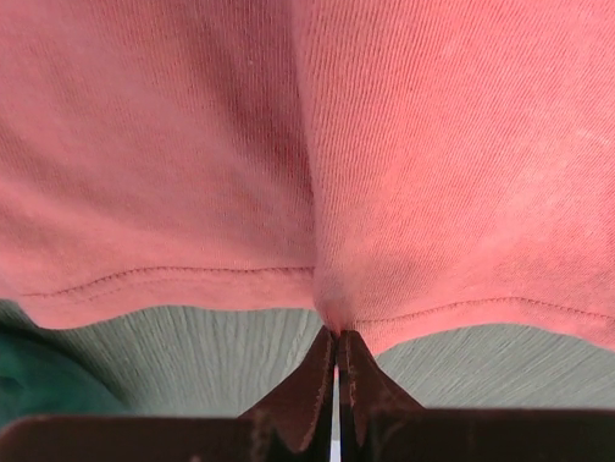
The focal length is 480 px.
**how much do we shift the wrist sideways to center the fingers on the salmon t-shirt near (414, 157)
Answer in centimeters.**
2 to the right

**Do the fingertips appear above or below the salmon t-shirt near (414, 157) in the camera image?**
below

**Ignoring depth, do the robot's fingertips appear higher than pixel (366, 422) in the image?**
yes

